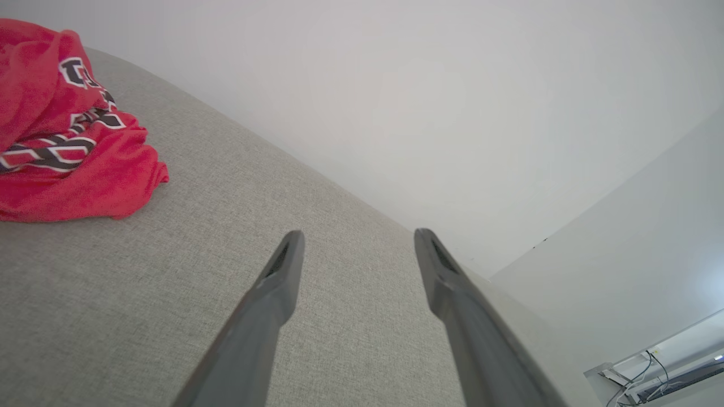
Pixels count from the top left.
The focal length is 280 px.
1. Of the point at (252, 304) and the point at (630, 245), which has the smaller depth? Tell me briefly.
That's the point at (252, 304).
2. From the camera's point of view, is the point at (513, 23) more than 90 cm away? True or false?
False.
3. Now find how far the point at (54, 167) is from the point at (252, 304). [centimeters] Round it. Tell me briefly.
Close to 19 cm.
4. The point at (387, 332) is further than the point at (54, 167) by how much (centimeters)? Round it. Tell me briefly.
Roughly 10 cm farther from the camera.
